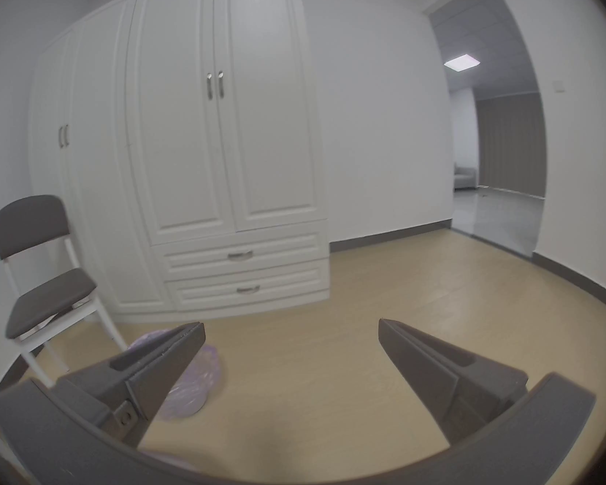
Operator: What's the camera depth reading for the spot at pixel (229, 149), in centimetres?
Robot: roughly 64 cm
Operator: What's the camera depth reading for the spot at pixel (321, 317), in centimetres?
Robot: roughly 89 cm
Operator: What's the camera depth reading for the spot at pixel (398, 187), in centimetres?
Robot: roughly 150 cm
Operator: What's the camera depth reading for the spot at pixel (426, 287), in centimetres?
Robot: roughly 101 cm
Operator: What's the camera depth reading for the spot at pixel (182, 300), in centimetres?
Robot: roughly 80 cm
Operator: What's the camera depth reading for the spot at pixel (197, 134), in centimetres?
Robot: roughly 58 cm
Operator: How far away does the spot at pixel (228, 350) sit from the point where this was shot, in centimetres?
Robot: roughly 71 cm
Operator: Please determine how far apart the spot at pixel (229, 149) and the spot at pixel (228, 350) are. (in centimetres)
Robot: roughly 82 cm
